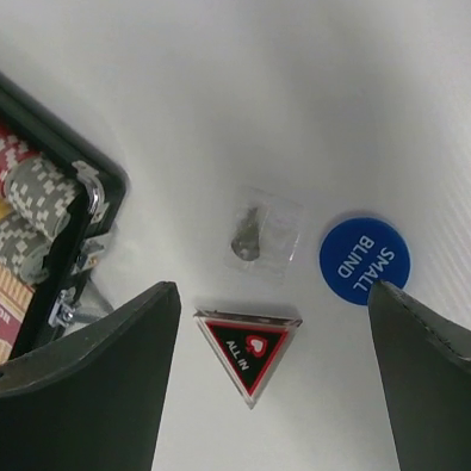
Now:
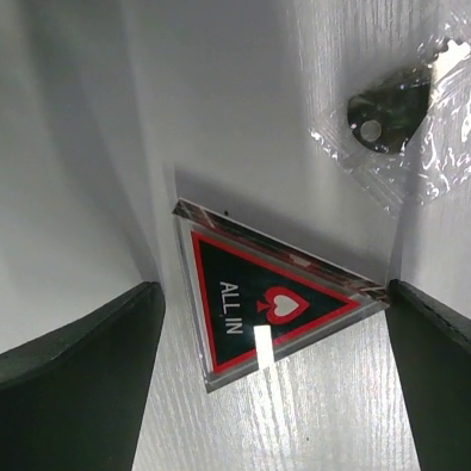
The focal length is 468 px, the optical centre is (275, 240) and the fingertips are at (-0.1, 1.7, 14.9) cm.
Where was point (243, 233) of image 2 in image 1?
[232, 315]
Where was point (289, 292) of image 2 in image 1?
[255, 337]
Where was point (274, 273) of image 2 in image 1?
[247, 329]
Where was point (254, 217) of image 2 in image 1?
[229, 307]
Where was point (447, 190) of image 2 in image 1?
[290, 263]
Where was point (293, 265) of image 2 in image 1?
[260, 323]
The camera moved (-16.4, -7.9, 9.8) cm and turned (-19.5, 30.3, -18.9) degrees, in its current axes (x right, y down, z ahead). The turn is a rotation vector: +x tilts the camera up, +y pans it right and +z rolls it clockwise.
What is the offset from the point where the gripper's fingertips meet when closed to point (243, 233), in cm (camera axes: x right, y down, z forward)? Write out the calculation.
In image 1: (232, 315)
Lens distortion: small
With the camera's turn undone = (232, 315) rotated by (19.5, -30.3, 18.9) degrees = (-59, 80)
Parallax in x = -59 − 243 = -302 px
Pixels from centre = -59 − 275 = -334 px
Depth = (focal length × move right − pixels from centre × move ahead) / parallax = (468 × (-16.4) − (-334) × 9.8) / (-302) = (-7675.2 − (-3273.2)) / (-302) = -4402 / (-302) = 14.6 cm
Right of the camera = (x − centre x) × depth / focal length = (243 − 275) × 14.6 / 468 = -1.0 cm
Down from the camera = (y − centre y) × depth / focal length = (233 − 240) × 14.6 / 468 = -0.2 cm
Offset = (right, down, depth) − fingertips = (-1.0, -0.2, 14.6) − (-0.1, 1.7, 14.9) = (-0.9, -1.9, -0.3) cm
Between the fingers? maybe
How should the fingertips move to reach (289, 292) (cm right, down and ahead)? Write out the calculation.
In image 1: (255, 337)
Lens distortion: small
With the camera's turn undone = (255, 337) rotated by (19.5, -30.3, 18.9) degrees = (-32, 116)
Parallax in x = -32 − 289 = -321 px
Pixels from centre = -32 − 275 = -307 px
Depth = (focal length × move right − pixels from centre × move ahead) / parallax = (468 × (-16.4) − (-307) × 9.8) / (-321) = (-7675.2 − (-3008.6)) / (-321) = -4666.6 / (-321) = 14.5 cm
Right of the camera = (x − centre x) × depth / focal length = (289 − 275) × 14.5 / 468 = 0.4 cm
Down from the camera = (y − centre y) × depth / focal length = (292 − 240) × 14.5 / 468 = 1.6 cm
Offset = (right, down, depth) − fingertips = (0.4, 1.6, 14.5) − (-0.1, 1.7, 14.9) = (0.5, -0.1, -0.4) cm
Between the fingers? yes
